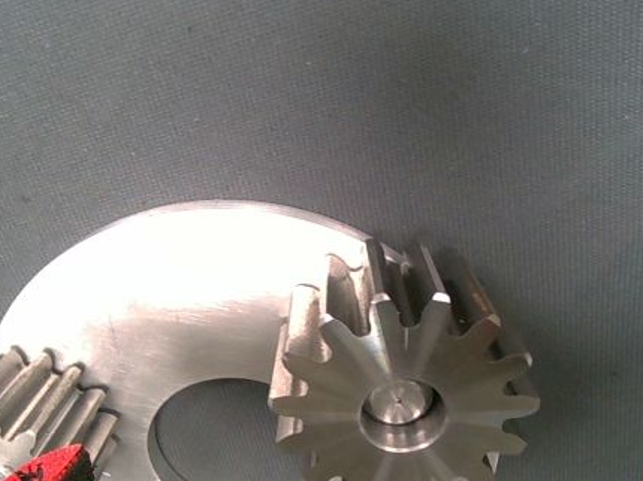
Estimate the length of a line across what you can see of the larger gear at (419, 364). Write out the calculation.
Actual size: about 4.6 cm
Opposite edges: (293, 450), (496, 313)
Apparent size = sqrt((496 - 293)^2 + (450 - 313)^2) = 245 px
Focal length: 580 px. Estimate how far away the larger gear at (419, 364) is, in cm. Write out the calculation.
Depth = focal length * actual size / apparent size = 580 * 4.6 / 245 = 10.9 cm
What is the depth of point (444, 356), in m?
0.101
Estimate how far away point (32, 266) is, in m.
0.138
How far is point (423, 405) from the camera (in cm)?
11.3
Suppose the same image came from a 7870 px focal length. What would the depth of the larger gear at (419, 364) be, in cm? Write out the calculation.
Depth = focal length * actual size / apparent size = 7870 * 4.6 / 245 = 147.8 cm
